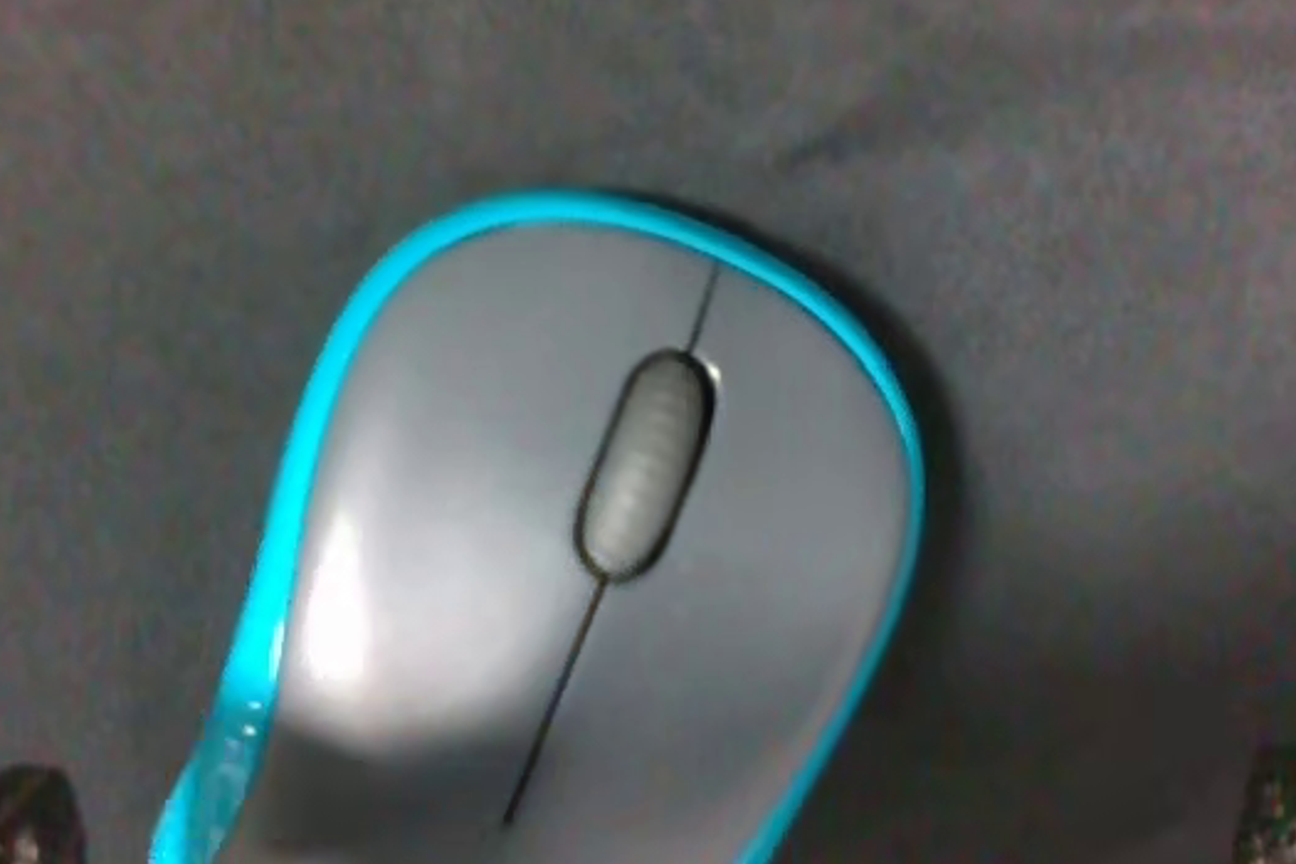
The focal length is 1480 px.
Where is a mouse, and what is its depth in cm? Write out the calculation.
Position in the image: (586, 564)
Edge pixels: (254, 565), (825, 757)
Apparent size = √((825 - 254)² + (757 - 565)²) = 602 px
Actual size ≈ 5.8 cm
Depth = focal length · actual size / apparent size = 1480 · 5.8 / 602 = 14.3 cm
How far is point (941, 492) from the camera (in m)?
0.166
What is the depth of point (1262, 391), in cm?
16.2
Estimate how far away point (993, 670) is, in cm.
17.2
